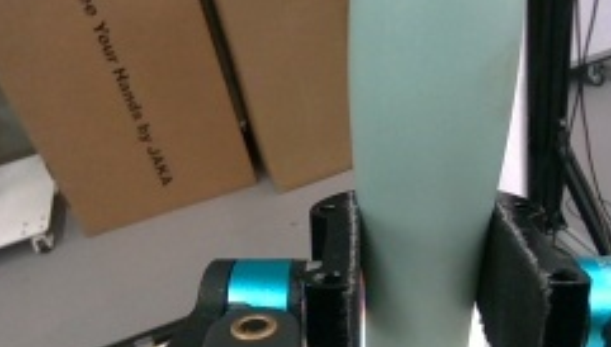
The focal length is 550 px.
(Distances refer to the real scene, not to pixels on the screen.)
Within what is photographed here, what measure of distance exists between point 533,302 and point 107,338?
1.70 m

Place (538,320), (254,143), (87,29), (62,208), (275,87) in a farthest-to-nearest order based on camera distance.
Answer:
(62,208)
(254,143)
(275,87)
(87,29)
(538,320)

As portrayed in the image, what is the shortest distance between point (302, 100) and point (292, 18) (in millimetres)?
267

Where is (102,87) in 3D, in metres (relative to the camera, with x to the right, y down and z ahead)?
(-0.612, -0.259, 1.782)

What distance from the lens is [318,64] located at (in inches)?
72.43

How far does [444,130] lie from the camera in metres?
0.08

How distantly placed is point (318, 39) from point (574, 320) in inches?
70.43

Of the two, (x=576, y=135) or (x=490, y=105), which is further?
(x=576, y=135)

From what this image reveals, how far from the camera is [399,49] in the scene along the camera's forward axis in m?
0.08

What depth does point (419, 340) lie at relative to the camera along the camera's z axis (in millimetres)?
106

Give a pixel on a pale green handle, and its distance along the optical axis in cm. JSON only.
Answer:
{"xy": [434, 153], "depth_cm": 8.1}

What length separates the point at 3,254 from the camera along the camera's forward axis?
2085 mm

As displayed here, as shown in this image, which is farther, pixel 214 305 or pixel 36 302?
pixel 36 302

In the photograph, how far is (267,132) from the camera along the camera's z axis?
191.0 centimetres

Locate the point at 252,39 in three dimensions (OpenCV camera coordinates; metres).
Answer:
(-0.157, -0.408, 1.752)

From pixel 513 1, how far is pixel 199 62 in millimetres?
1808

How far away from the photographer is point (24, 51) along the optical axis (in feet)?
5.53

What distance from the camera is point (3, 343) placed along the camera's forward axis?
168.4cm
